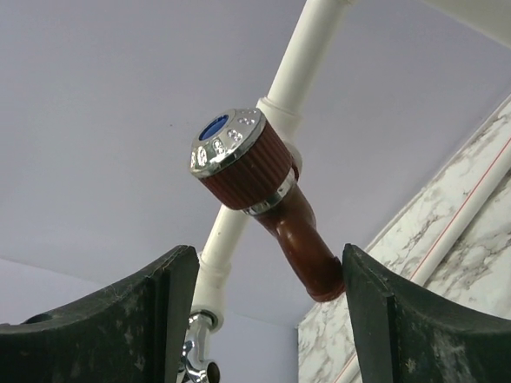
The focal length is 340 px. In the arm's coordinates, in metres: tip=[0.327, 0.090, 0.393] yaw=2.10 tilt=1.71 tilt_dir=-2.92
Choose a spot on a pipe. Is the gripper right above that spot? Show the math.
Pipe: pixel (505, 21)
Spot straight below the gripper: right of the picture
Gap right in the picture ≈ 0.141 m, after correcting for the viewing angle (in raw pixels, the point is left of the landing spot)
Gap up in the picture ≈ 0.140 m
Picture right, in the arm's axes = (cos(yaw), sin(yaw)) = (cos(2.10), sin(2.10)) = (-0.505, 0.863)
Picture up, in the arm's axes = (-sin(yaw), cos(yaw)) = (-0.863, -0.505)
Move = gap right · picture right + gap up · picture up = 0.141 · (-0.505, 0.863) + 0.140 · (-0.863, -0.505) = (-0.192, 0.051) m
New position = tip + move = (0.327, 0.090) + (-0.192, 0.051) = (0.135, 0.141) m
Length of the move = √((-0.192)² + 0.051²) = 0.199 m
Lined up (within 0.02 m)? 0.199 ≥ 0.02, so no
